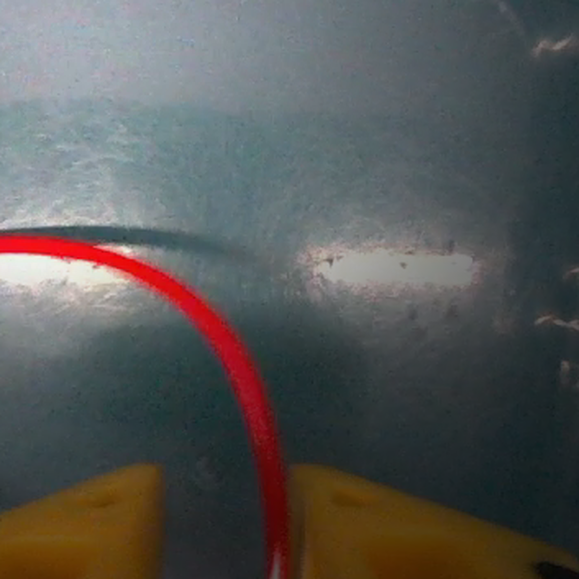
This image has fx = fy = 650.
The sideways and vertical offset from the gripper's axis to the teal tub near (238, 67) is zero centimetres right and five centimetres up.
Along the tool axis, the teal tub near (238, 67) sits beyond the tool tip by four centimetres.
